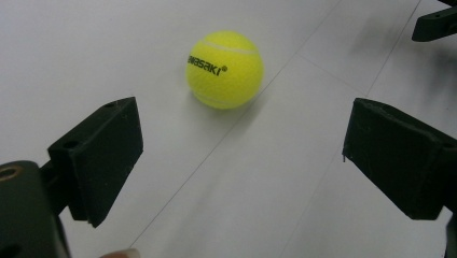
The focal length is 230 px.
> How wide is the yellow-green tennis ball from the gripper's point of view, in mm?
~61 millimeters
